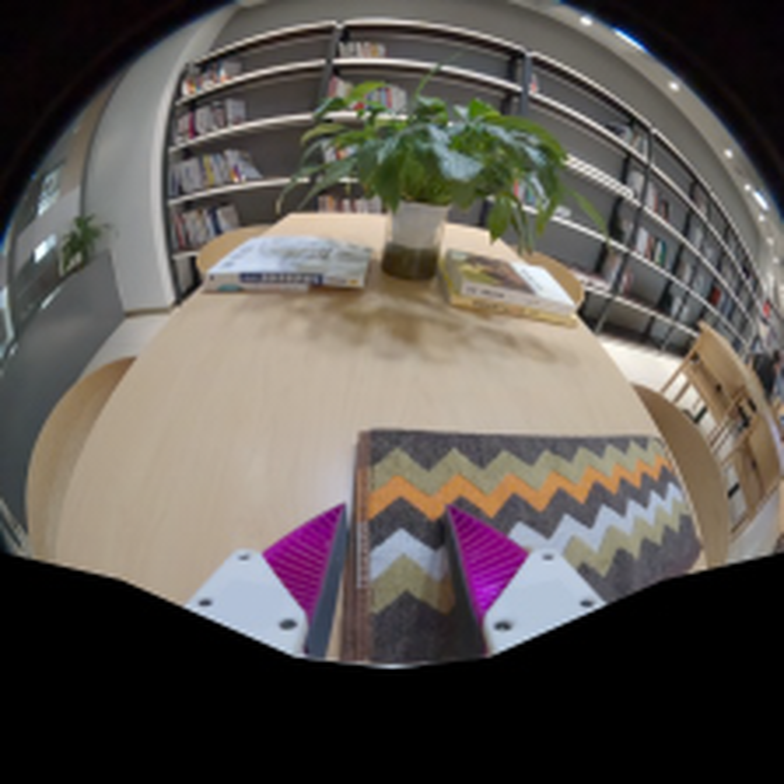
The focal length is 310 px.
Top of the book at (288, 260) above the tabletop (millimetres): 36
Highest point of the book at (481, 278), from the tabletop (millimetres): 42
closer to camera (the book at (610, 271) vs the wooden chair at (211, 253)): wooden chair
